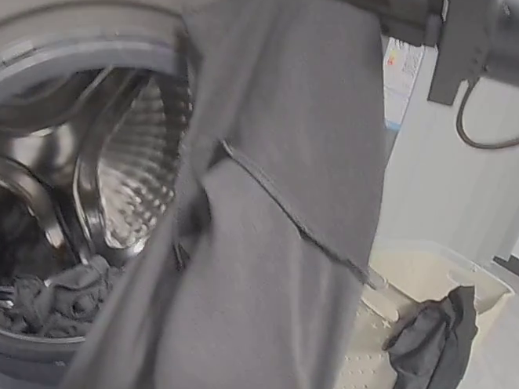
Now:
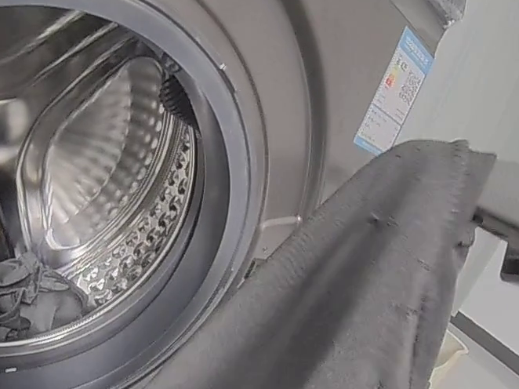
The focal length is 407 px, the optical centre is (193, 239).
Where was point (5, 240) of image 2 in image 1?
[70, 247]
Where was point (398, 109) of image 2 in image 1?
[404, 83]
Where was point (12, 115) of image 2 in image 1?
[61, 138]
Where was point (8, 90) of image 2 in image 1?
[54, 118]
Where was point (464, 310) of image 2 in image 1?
[515, 251]
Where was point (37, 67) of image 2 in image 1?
[75, 93]
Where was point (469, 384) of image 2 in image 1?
out of view
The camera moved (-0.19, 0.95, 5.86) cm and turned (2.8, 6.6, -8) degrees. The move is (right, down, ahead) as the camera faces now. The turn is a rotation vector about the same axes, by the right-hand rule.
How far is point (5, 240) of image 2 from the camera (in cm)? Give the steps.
Same point in image 1: (70, 247)
Lens distortion: too large to triangulate
Estimated depth ~ 53.5 cm
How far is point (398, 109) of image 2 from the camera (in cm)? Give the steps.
Same point in image 1: (404, 83)
Lens distortion: too large to triangulate
Estimated depth ~ 34.6 cm
